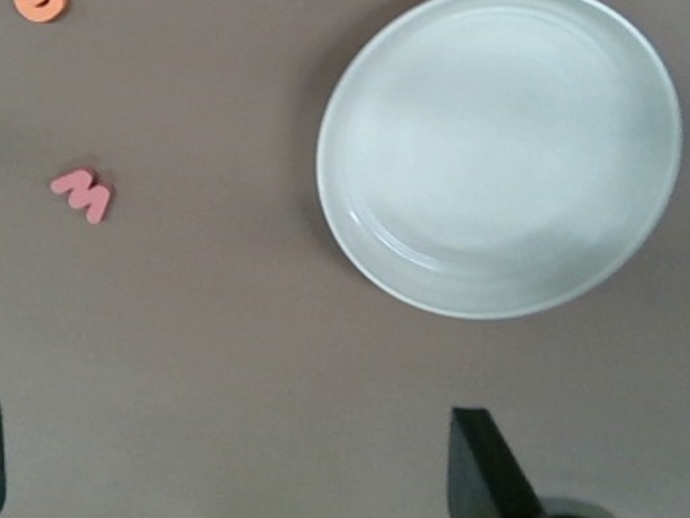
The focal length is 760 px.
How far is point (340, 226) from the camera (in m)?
0.438
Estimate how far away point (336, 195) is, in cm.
43.8
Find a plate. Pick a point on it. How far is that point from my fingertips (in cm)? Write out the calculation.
Where the fingertips would meet: at (233, 424), depth ≈ 16.4 cm
Plate: at (502, 134), depth ≈ 43.5 cm
Forward = object depth - fingertip depth = 43.5 - 16.4 = 27.1 cm
Right of the fingertips ≈ 13.7 cm
Down from the fingertips ≈ -6.8 cm
Total distance = sqrt(forward^2 + right^2 + down^2) = sqrt(27.1^2 + 13.7^2 + (-6.8)^2) = 31.1 cm
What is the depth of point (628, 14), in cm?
41.4
